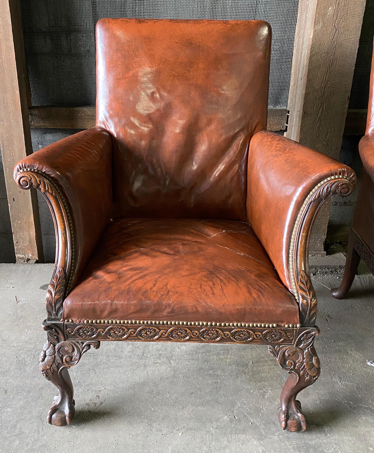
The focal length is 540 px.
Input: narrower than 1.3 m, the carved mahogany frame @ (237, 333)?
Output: Yes.
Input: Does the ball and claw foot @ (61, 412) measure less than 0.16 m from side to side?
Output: Yes.
